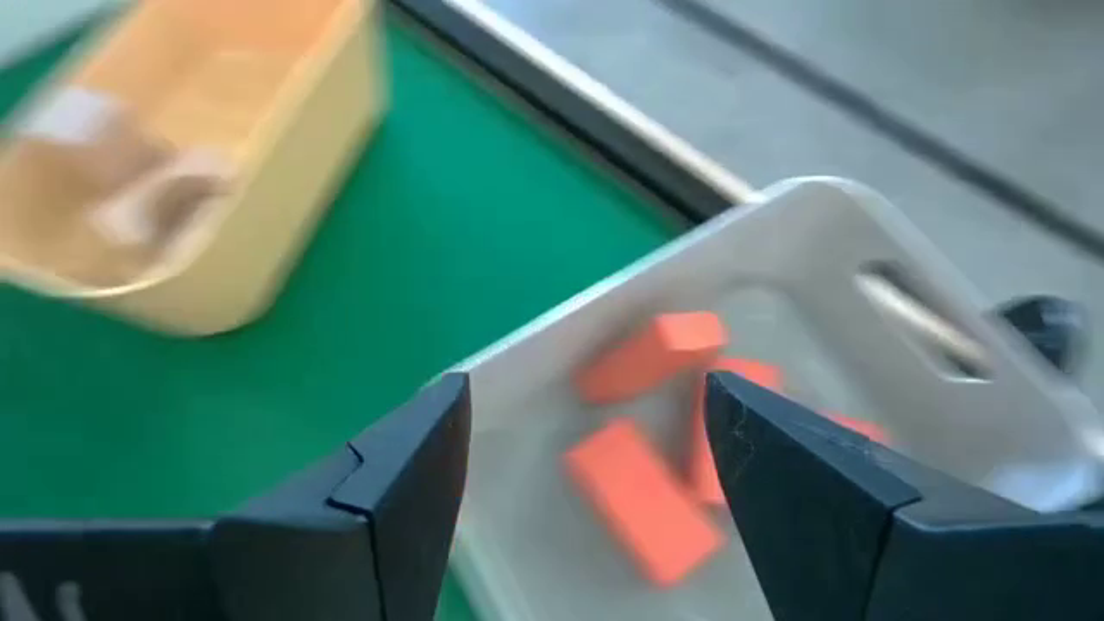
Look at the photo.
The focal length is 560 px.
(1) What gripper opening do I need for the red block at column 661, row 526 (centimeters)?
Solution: 3.2
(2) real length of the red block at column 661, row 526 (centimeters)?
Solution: 6.1
